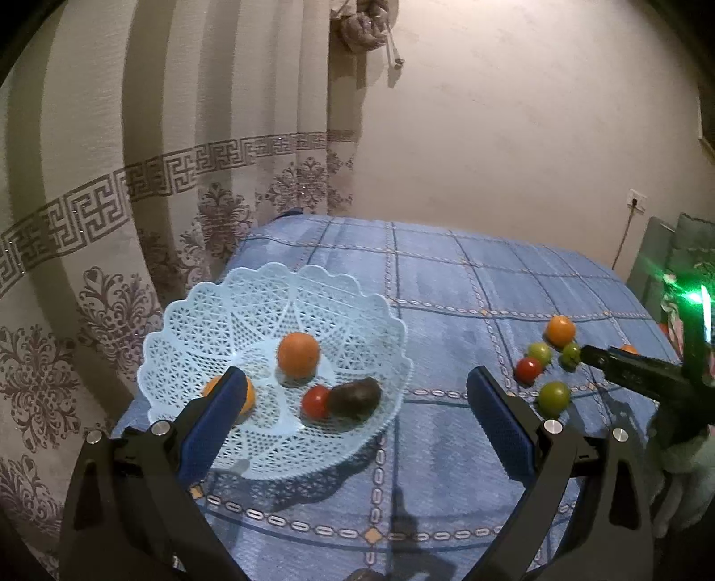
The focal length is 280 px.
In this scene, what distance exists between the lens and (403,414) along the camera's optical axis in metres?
0.21

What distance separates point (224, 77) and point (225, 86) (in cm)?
1.5

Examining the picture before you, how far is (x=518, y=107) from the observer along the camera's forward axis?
0.81 meters

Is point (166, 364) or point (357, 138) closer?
point (166, 364)

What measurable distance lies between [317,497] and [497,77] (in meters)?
1.36

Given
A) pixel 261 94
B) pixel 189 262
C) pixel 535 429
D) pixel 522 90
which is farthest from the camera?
pixel 522 90

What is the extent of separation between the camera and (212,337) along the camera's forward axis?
0.24 metres

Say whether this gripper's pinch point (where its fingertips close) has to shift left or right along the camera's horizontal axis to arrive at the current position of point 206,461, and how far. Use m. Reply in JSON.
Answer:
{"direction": "left", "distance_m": 0.047}

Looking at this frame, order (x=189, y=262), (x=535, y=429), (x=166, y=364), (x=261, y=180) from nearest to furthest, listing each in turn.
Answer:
(x=535, y=429), (x=166, y=364), (x=189, y=262), (x=261, y=180)

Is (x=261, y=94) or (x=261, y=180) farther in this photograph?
(x=261, y=180)

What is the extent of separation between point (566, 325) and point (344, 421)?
0.29 meters

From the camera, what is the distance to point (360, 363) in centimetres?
23.9

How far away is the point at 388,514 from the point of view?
0.14 metres

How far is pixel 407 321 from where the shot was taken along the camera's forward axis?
12.09 inches

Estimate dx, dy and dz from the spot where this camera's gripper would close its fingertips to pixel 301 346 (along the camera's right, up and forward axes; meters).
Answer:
(-0.043, -0.009, 0.090)

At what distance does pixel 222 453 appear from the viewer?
0.14 metres

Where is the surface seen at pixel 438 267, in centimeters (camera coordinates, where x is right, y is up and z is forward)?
(12.9, 3.9, 41.1)

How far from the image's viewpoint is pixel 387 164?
1.08 m

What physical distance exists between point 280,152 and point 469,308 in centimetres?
52.6

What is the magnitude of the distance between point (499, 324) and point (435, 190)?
93.7cm

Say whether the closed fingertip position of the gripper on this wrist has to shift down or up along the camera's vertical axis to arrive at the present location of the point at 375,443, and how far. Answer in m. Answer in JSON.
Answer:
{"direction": "down", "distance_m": 0.081}

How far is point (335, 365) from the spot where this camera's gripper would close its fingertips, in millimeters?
125

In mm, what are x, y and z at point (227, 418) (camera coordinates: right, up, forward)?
(-46, -46, 85)

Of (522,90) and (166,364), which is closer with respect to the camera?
(166,364)

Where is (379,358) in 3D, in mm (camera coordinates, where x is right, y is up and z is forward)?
(21, -56, 229)

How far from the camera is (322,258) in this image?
0.40 m

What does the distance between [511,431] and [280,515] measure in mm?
158
